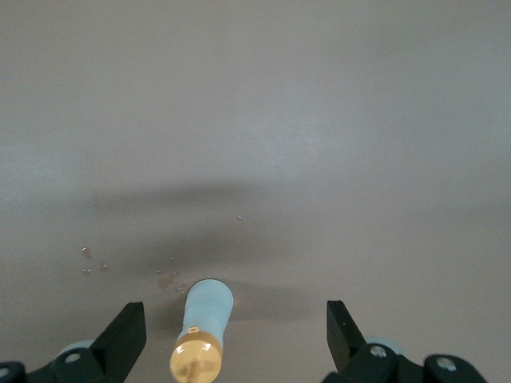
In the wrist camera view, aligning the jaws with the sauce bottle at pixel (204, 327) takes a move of 4.8 centimetres to the left and 11.4 centimetres down.
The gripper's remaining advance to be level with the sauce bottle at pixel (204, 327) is 17.4 centimetres.
